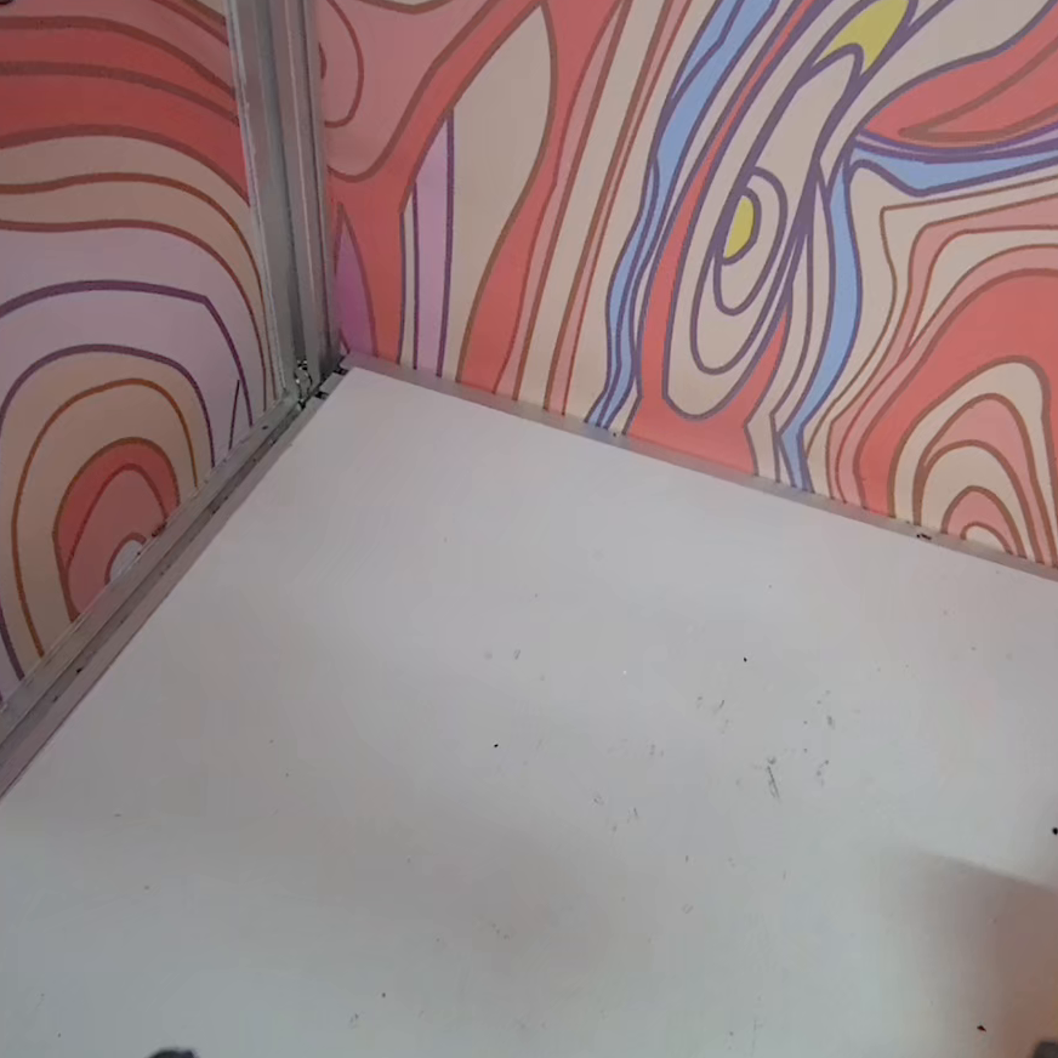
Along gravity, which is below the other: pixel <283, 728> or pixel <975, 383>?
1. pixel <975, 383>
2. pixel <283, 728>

2

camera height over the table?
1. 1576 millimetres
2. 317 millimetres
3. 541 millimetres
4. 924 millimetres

2

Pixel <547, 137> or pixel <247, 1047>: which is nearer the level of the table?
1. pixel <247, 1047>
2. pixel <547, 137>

1

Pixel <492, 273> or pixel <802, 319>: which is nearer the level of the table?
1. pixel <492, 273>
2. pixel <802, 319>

1

